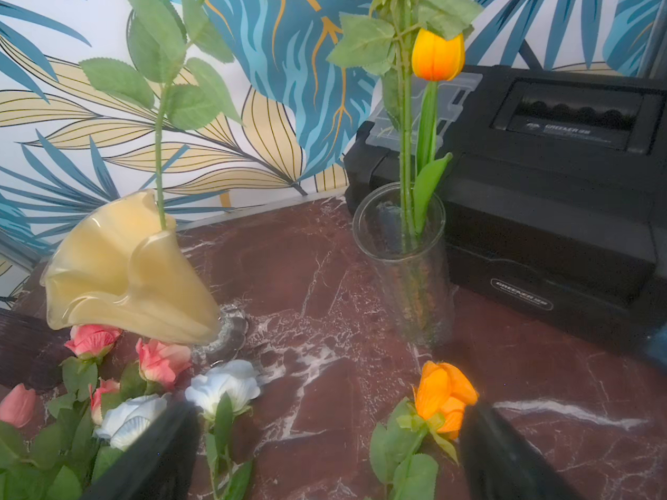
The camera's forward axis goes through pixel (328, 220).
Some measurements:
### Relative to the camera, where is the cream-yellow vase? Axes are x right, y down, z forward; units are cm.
(-25.7, 6.3, 39.4)

